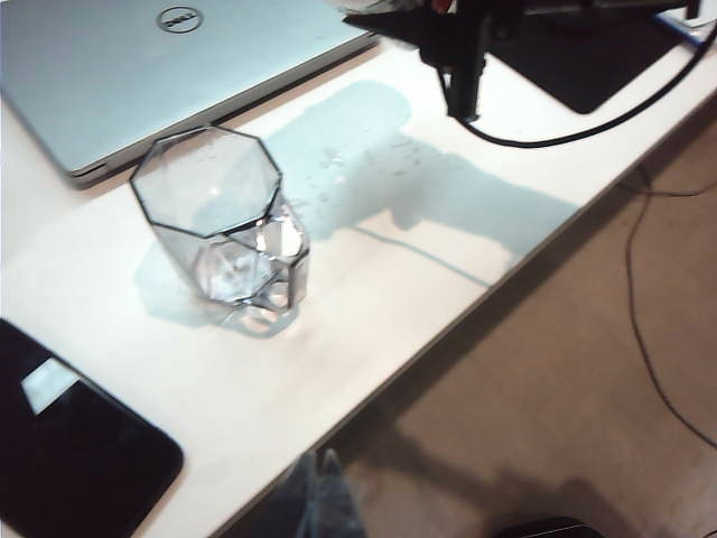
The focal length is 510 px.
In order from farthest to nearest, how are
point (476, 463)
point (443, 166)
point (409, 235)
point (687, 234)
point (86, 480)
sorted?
point (687, 234)
point (476, 463)
point (443, 166)
point (409, 235)
point (86, 480)

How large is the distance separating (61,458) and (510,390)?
99.3 centimetres

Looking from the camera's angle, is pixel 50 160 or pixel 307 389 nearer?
pixel 307 389

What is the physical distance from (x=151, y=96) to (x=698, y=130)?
174.8 centimetres

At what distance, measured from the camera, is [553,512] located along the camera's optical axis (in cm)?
101.4

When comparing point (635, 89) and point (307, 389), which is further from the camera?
point (635, 89)

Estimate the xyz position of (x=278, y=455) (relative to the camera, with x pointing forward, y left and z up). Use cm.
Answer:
(31.0, 5.5, -11.3)

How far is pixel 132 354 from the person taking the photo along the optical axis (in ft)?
1.095

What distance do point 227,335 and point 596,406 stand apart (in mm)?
1025

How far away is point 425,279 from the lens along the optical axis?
38.3cm

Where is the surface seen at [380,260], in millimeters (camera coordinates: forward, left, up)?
(388, -9, 7)

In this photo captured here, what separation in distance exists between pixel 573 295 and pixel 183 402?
3.749ft

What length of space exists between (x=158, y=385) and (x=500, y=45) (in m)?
0.462

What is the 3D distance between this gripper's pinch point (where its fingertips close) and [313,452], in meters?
0.246

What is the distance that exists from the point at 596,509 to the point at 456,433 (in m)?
0.307

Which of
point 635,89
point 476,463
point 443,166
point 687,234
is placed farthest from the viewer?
point 687,234

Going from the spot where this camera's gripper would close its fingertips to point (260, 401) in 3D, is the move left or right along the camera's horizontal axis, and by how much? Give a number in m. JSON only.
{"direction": "left", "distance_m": 0.060}

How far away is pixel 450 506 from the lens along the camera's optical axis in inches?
39.57

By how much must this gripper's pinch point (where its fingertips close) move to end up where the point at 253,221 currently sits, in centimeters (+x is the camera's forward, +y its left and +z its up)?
(17.9, 5.2, 6.4)

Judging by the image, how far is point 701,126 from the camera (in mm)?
1637

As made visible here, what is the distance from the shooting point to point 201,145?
12.19 inches

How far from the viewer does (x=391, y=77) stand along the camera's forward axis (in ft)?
1.625

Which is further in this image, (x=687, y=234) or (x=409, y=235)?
(x=687, y=234)

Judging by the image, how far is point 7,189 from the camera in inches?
15.31

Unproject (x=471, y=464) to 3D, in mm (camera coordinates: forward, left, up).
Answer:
(1049, -212, -399)

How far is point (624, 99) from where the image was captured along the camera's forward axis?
510 mm

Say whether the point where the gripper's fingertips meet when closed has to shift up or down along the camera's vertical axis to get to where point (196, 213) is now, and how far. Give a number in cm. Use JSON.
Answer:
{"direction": "up", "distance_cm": 7.4}
